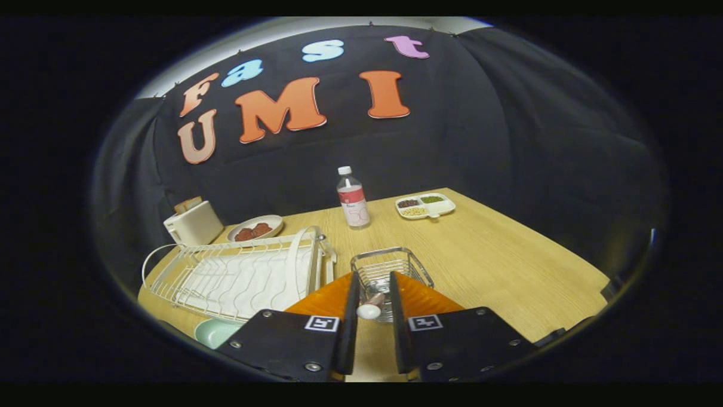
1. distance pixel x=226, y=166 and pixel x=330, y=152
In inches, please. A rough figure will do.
Straight line: 17 in.
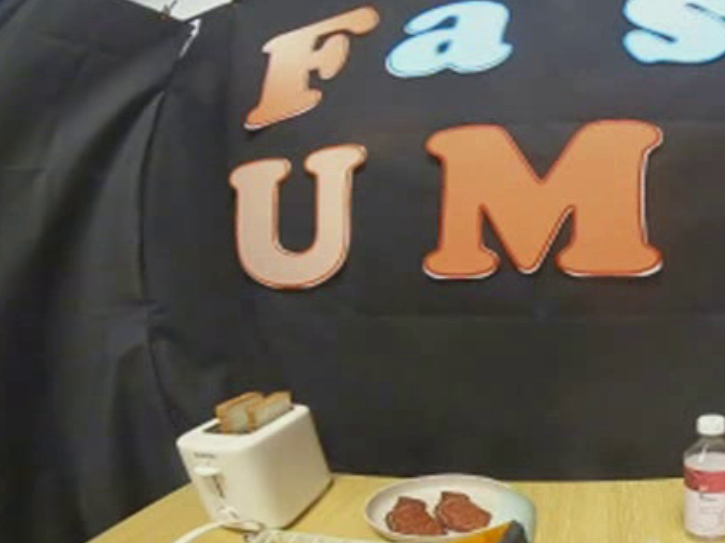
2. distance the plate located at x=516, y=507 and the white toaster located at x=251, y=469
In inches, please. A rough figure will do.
Straight line: 13 in.
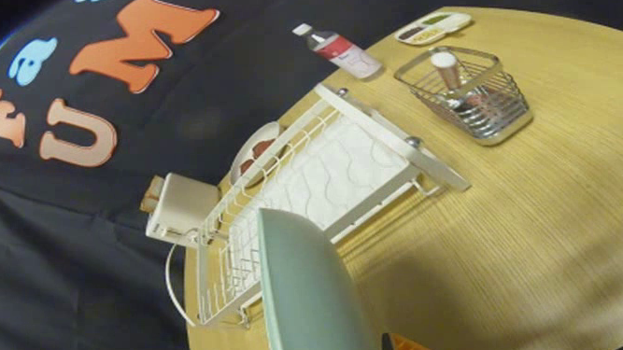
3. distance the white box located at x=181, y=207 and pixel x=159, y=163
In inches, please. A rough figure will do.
Straight line: 12 in.
